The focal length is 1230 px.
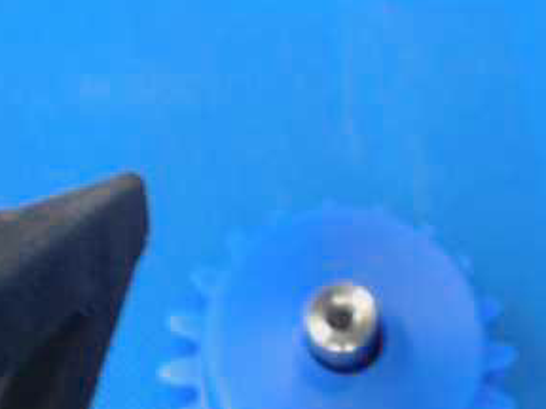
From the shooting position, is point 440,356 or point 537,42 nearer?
point 440,356

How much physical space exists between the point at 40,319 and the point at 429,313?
0.091 metres

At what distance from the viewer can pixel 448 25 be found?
29.0cm

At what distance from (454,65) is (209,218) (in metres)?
0.069

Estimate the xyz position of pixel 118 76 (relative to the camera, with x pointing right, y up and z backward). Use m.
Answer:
(-0.035, 0.029, -0.283)

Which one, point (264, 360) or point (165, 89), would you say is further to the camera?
point (165, 89)

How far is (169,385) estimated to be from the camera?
217 millimetres

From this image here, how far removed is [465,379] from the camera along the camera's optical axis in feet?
0.654

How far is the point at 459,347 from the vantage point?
20.2 cm

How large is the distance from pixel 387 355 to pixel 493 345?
24 millimetres

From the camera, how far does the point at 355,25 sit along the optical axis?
0.290m

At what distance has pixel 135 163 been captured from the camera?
0.272m

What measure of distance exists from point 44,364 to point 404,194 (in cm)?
14.5

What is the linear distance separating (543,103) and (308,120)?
0.179ft

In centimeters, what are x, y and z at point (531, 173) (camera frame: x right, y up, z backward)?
(5.8, 0.7, -27.1)

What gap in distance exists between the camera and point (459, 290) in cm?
20.6

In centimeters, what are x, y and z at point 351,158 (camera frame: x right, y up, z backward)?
(1.7, 1.0, -27.3)

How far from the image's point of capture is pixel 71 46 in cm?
28.7

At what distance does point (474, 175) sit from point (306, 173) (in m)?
0.037

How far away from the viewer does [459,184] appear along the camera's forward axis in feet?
0.885
